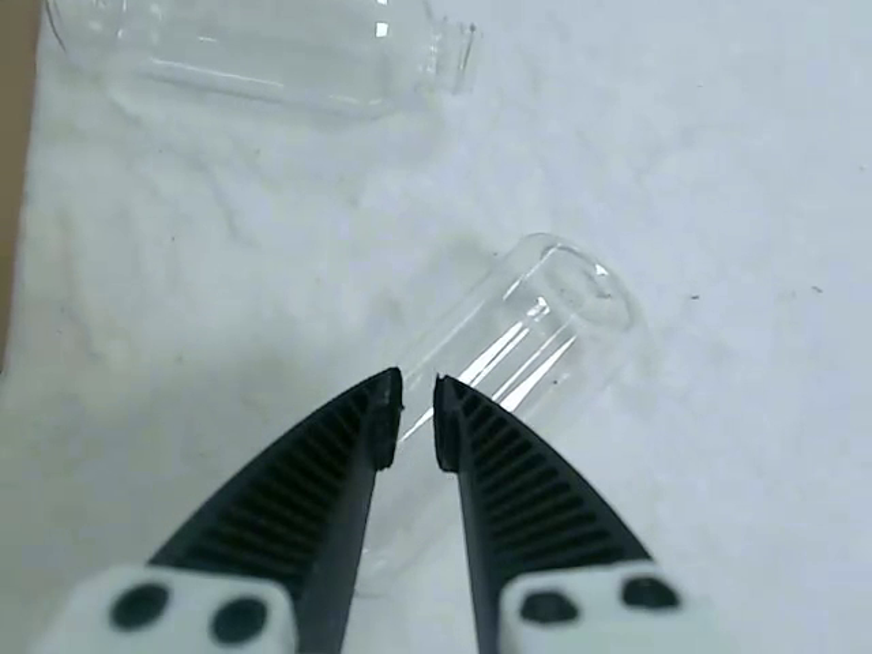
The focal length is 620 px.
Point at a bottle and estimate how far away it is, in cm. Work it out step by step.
Position in the image: (352, 57)
Edges: (71, 57), (473, 57)
Span in the image = 473 - 71 = 402 px
Real span ≈ 12.6 cm
Distance = focal length * real span / span in the image = 620 * 12.6 / 402 = 19.4 cm
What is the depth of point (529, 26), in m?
0.21
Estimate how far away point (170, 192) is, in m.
0.18
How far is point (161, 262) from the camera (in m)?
0.18
